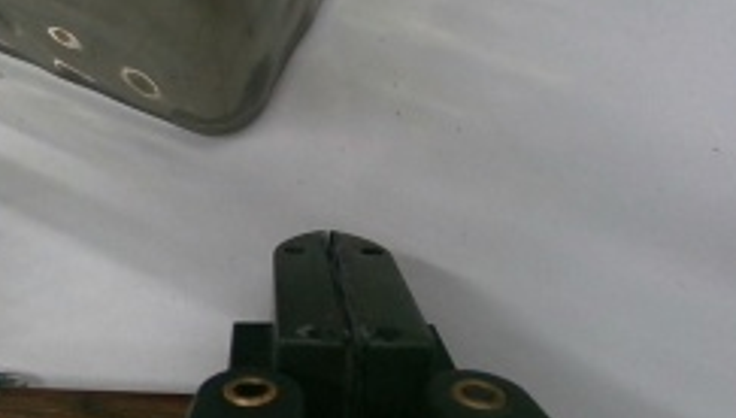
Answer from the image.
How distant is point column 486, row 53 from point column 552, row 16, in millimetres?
roughly 17 millimeters
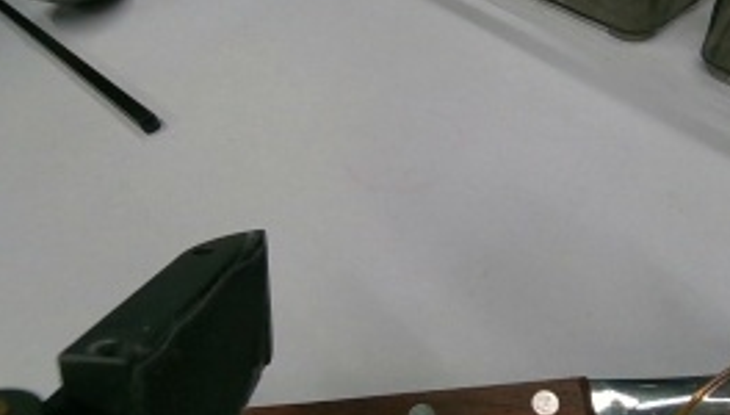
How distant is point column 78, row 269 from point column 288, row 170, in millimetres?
roughly 67 millimeters
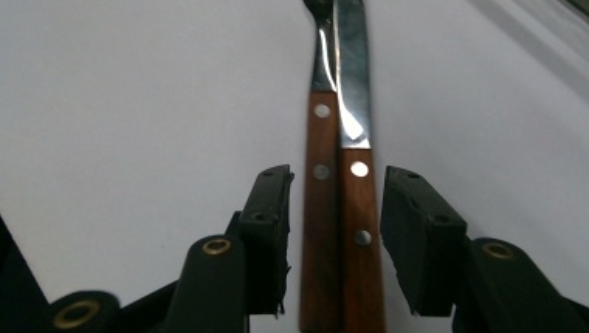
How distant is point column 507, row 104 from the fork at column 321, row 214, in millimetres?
roughly 94 millimeters
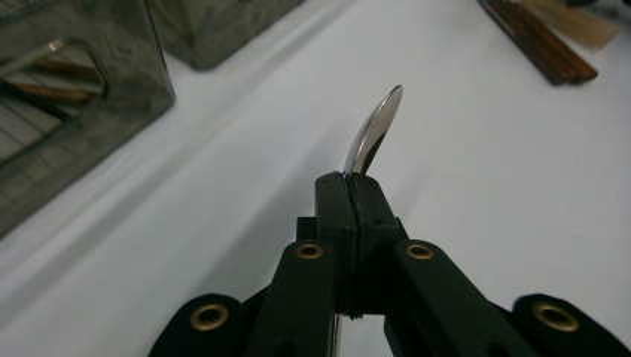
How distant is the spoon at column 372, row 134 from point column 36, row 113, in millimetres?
roughly 174 millimeters
